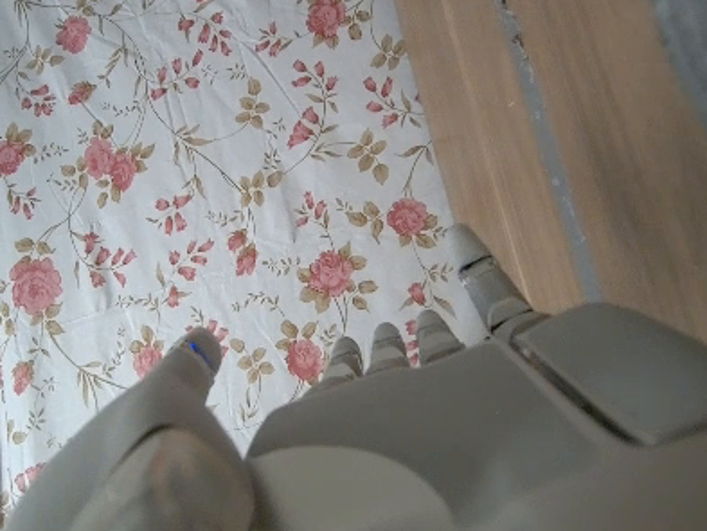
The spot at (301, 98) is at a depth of 0.543 m.
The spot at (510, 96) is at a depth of 0.298 m.
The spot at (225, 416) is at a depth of 0.497 m.
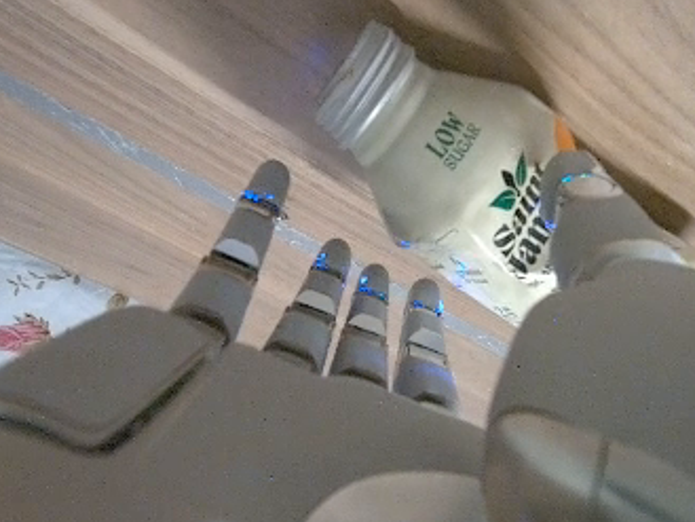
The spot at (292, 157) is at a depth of 0.235 m.
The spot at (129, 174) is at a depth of 0.291 m.
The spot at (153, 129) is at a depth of 0.249 m.
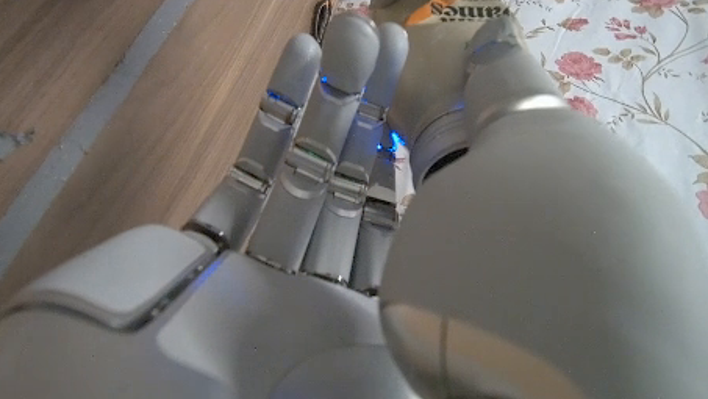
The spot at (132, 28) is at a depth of 0.250 m.
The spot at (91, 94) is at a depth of 0.222 m.
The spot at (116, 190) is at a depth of 0.253 m.
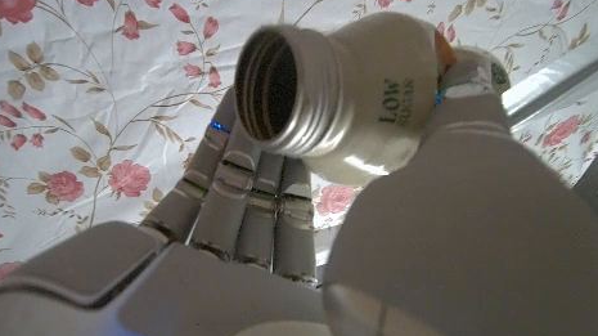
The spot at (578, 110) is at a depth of 0.732 m.
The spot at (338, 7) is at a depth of 0.392 m.
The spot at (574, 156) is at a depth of 0.848 m.
